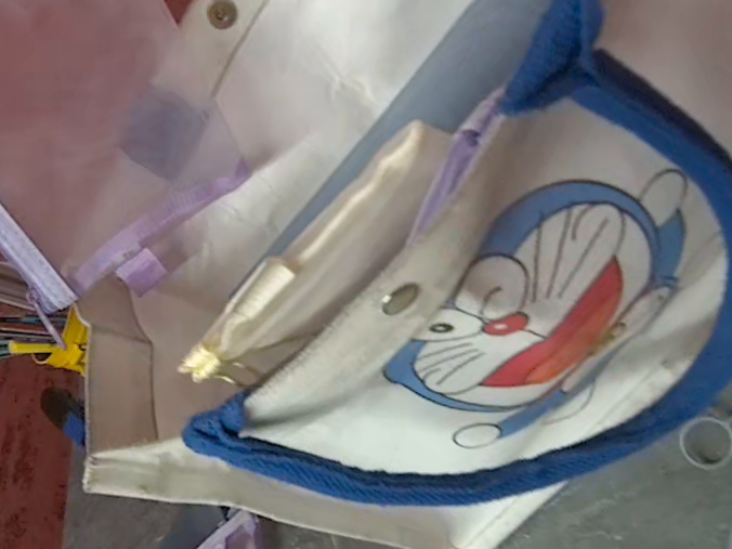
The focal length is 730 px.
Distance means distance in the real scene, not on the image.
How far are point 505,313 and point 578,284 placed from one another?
0.032 meters

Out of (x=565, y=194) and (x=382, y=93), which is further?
(x=382, y=93)

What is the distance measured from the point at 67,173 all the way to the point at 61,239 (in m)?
0.028

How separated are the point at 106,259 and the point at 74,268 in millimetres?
16

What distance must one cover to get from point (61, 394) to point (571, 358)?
66.7cm

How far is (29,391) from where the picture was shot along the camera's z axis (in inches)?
35.96

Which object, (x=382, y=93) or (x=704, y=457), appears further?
(x=382, y=93)

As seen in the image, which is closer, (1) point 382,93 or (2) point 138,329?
(2) point 138,329

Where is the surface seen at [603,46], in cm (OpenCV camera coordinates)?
(6.7, -6.0, 21.3)

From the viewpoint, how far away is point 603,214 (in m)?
0.258

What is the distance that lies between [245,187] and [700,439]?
0.269 meters

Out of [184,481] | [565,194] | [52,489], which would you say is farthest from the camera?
[52,489]

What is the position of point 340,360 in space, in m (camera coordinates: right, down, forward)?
(-0.008, 0.025, 0.227)

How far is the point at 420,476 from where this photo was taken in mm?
281

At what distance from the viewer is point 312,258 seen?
24.1 cm

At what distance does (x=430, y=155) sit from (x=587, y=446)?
5.71 inches

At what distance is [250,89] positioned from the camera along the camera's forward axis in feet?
1.331

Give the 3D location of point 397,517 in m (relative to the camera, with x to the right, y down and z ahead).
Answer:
(0.017, 0.121, 0.382)

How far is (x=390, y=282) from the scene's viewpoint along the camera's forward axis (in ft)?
0.678

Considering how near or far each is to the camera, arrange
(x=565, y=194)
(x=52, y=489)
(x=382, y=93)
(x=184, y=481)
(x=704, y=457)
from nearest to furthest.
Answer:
(x=565, y=194) < (x=184, y=481) < (x=704, y=457) < (x=382, y=93) < (x=52, y=489)

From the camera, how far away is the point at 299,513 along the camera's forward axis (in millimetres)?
338

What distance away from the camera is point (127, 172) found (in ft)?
1.182

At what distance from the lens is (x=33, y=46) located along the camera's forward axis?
31.7 centimetres
